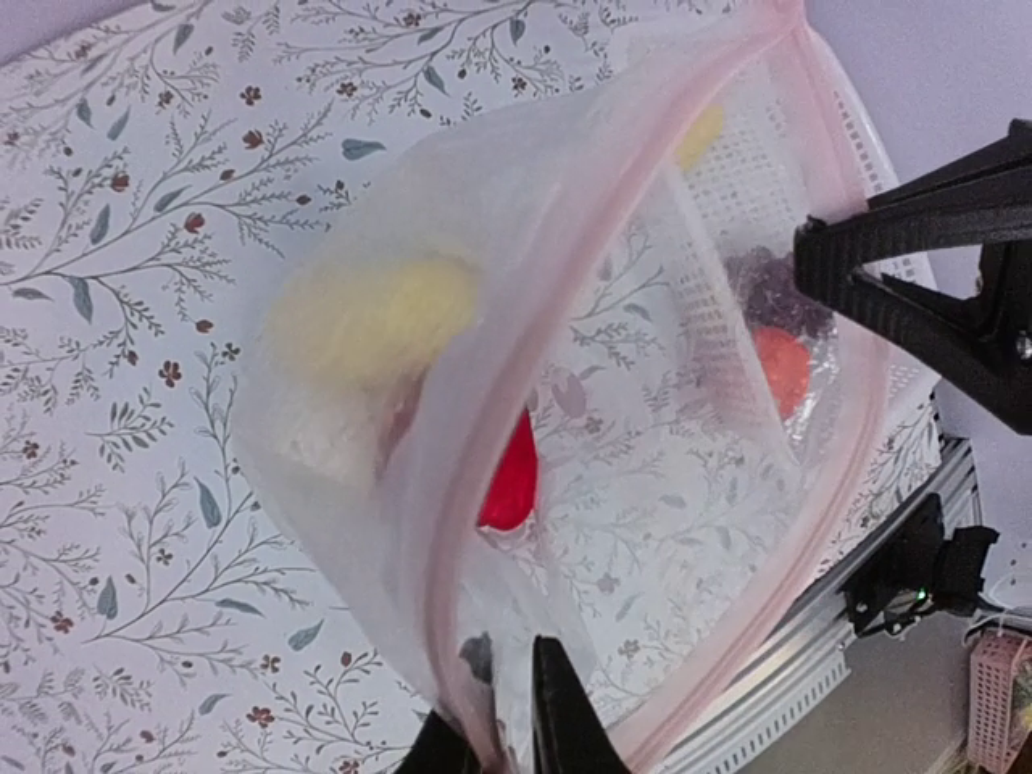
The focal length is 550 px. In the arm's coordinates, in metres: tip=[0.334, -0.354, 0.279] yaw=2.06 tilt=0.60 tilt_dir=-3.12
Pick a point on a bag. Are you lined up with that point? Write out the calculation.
Bag: pixel (642, 266)
Where the gripper would land if lowered straight down: (391, 490)
Offset right in the image ≈ 0.190 m
Offset up in the image ≈ 0.166 m
Image right, in the arm's axes = (cos(yaw), sin(yaw)) = (cos(2.06), sin(2.06)) = (-0.470, 0.883)
Image up, in the arm's axes = (-sin(yaw), cos(yaw)) = (-0.883, -0.470)
Move = offset right × image right + offset up × image up = 0.190 × (-0.470, 0.883) + 0.166 × (-0.883, -0.470) = (-0.236, 0.090) m
Target = tip + move = (0.334, -0.354) + (-0.236, 0.090) = (0.098, -0.264) m
Distance to move = √((-0.236)² + 0.090²) = 0.253 m
Lined up (within 0.02 m)? 0.253 ≥ 0.02, so no
